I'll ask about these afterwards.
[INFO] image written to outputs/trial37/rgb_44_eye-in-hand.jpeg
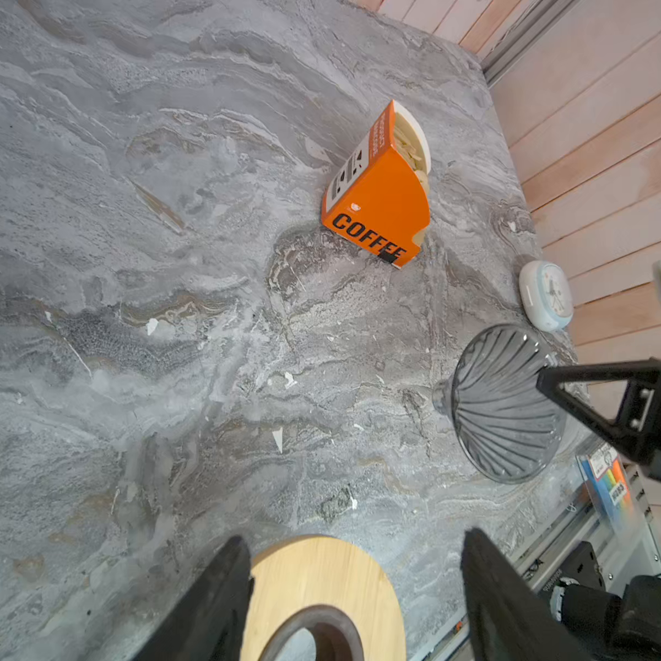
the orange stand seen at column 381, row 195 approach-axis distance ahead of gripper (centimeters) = 31
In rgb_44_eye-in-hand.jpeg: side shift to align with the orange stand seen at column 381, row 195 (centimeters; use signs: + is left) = -3
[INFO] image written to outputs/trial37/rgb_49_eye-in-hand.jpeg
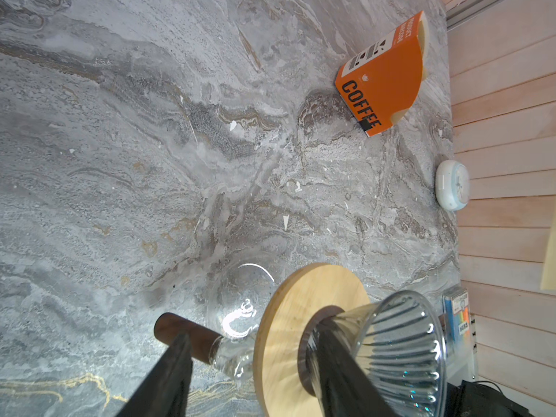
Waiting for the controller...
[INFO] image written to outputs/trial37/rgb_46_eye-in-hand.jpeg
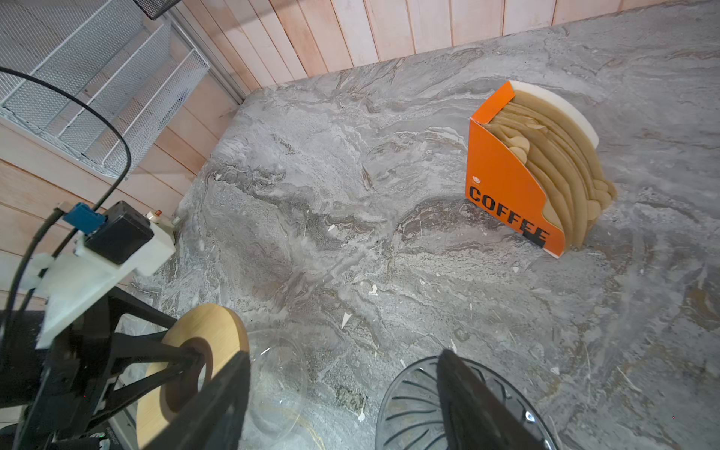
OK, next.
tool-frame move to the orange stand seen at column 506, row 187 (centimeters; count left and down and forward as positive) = [-16, -1, 17]
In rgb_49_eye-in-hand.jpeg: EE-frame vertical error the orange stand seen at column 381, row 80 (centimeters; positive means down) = -8
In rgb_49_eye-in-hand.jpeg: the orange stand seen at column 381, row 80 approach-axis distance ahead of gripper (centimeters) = 31
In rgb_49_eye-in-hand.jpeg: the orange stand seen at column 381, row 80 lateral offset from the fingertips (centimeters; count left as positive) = -18
